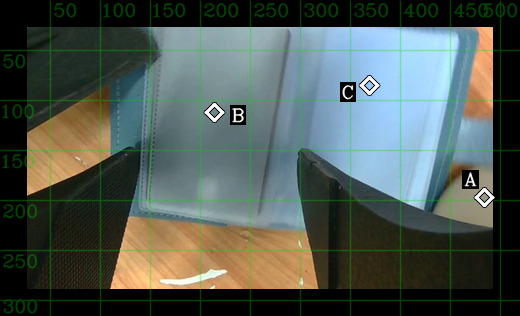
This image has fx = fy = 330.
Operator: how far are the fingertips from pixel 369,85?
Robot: ~76 mm
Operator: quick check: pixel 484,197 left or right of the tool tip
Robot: Right
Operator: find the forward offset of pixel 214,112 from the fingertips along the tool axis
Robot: ~15 mm
